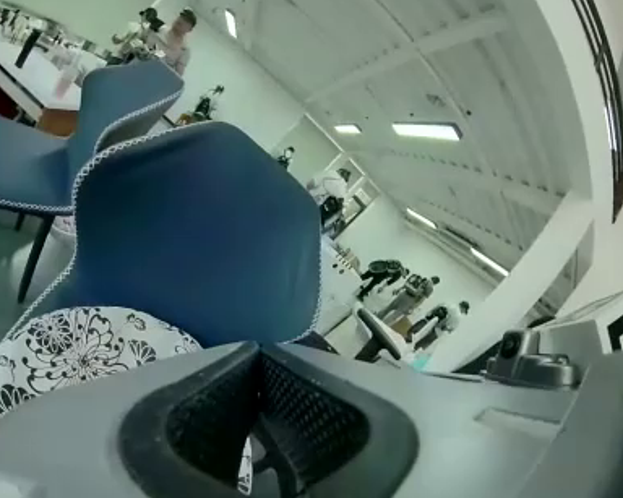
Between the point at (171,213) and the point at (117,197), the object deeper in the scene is the point at (171,213).
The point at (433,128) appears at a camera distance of 2.509 m.
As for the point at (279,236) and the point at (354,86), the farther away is the point at (354,86).
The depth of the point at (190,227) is 0.348 m.
